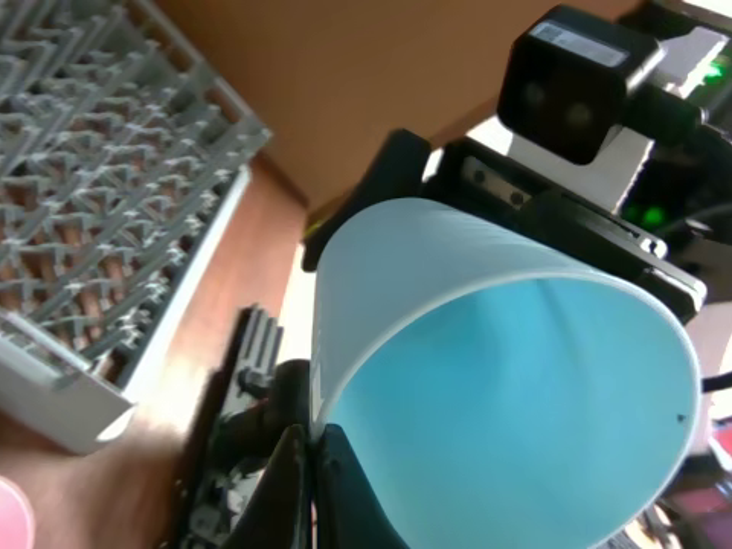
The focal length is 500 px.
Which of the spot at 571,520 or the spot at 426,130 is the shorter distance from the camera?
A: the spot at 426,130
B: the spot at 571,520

B: the spot at 571,520

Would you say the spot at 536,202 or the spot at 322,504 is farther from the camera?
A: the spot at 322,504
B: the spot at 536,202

B: the spot at 536,202

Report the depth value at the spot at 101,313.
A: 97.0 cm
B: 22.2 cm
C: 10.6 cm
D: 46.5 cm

D: 46.5 cm

